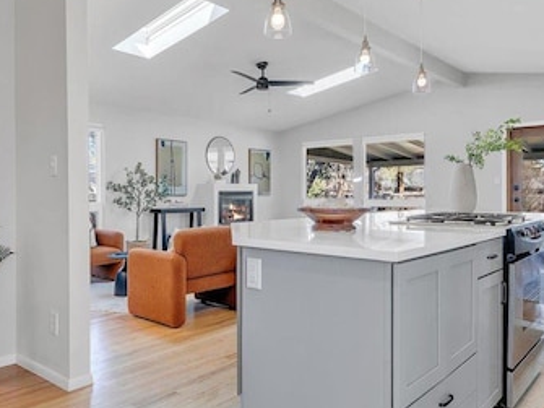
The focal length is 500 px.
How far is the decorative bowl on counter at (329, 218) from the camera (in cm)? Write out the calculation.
Opposite edges: (299, 210), (367, 211)
Actual span ~ 28.6 cm
Apparent span = sqrt((367 - 299)**2 + (211 - 210)**2) = 68 px
Depth = focal length * actual span / apparent span = 500 * 28.6 / 68 = 210.3 cm
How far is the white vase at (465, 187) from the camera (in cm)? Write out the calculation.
Opposite edges: (464, 162), (464, 212)
Actual span ~ 29.8 cm
Apparent span = 212 - 162 = 50 px
Depth = focal length * actual span / apparent span = 500 * 29.8 / 50 = 298.0 cm
